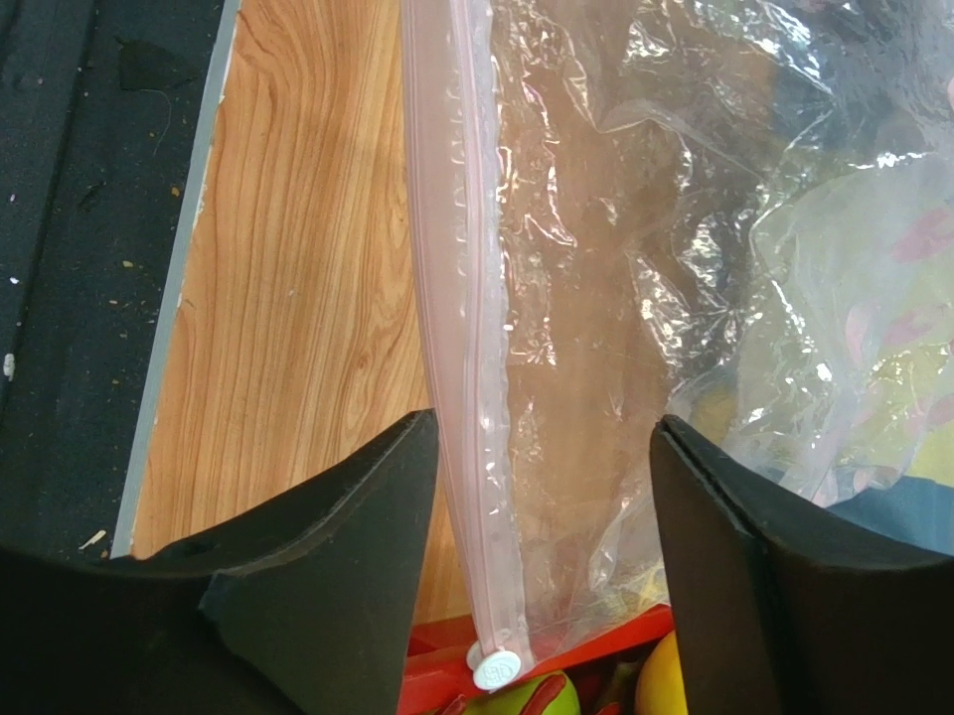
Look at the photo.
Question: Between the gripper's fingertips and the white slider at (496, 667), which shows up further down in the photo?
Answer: the white slider at (496, 667)

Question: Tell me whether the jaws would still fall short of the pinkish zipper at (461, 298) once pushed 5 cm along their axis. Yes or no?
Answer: no

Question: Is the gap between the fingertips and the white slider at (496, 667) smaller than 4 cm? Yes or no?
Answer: no

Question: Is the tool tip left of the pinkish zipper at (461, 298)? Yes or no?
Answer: no

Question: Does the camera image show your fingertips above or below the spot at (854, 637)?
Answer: above

